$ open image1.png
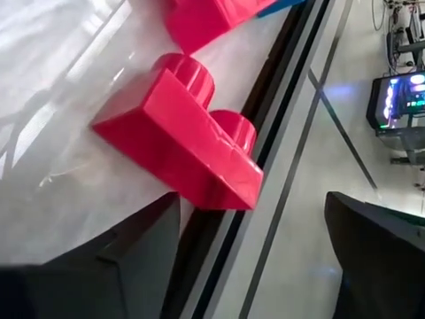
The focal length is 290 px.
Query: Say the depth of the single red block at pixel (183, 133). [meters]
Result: Its depth is about 0.103 m.
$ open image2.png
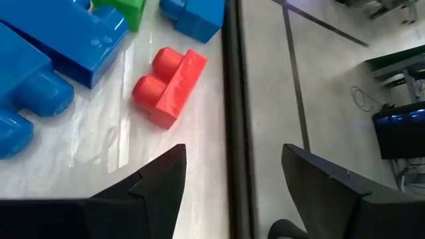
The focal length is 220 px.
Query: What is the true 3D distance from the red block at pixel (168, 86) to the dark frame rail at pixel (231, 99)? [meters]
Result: Around 0.074 m, point to point.
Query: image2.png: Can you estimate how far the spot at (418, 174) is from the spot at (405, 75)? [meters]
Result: ~1.065 m
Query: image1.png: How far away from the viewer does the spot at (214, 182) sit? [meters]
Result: Approximately 0.118 m.
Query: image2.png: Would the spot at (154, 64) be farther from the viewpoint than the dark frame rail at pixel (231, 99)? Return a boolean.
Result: false
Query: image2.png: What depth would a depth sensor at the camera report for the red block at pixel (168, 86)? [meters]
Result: Maybe 0.173 m.
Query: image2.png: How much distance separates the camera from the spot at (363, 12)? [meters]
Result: Approximately 2.775 m.
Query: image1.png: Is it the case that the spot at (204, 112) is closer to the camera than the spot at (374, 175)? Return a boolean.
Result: true
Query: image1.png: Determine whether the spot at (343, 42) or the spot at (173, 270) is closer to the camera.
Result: Looks like the spot at (173, 270).
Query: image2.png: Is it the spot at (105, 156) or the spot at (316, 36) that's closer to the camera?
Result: The spot at (105, 156) is closer.
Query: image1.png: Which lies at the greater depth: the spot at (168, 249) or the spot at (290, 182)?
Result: Farther: the spot at (290, 182)
